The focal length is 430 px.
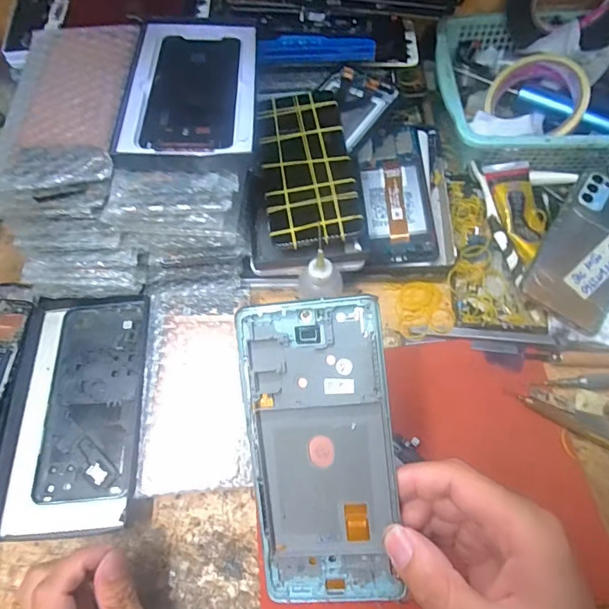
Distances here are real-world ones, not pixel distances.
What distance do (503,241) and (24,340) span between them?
44.4 cm

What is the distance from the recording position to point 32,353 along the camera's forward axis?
381 mm

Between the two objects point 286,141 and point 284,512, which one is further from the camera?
point 286,141

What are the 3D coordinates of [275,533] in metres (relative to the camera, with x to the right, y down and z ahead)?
(-0.016, 0.123, 0.232)

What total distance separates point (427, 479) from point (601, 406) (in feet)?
0.73

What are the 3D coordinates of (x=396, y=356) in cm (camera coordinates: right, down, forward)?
(8.2, 4.6, 38.5)

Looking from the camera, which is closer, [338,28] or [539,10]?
[338,28]

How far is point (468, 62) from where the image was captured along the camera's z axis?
478mm

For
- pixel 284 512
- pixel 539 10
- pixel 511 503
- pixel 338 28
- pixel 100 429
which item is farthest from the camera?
pixel 539 10

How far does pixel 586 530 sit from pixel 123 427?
36.2 cm

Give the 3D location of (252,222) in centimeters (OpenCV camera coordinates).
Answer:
(-4.5, -7.2, 38.0)

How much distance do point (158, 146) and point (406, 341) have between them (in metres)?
0.26

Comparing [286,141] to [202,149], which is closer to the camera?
[202,149]

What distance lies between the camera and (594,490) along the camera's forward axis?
1.081 feet

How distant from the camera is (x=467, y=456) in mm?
342

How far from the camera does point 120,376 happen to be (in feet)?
1.21

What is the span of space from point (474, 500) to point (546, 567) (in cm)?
3.8

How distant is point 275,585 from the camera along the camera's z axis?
0.23 m

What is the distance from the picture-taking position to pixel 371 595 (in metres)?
0.23

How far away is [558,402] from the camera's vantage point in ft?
1.17

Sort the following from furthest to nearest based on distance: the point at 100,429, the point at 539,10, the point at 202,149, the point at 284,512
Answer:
the point at 539,10
the point at 100,429
the point at 202,149
the point at 284,512

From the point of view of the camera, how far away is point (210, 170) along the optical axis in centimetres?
30.4

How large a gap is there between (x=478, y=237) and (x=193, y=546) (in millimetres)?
369
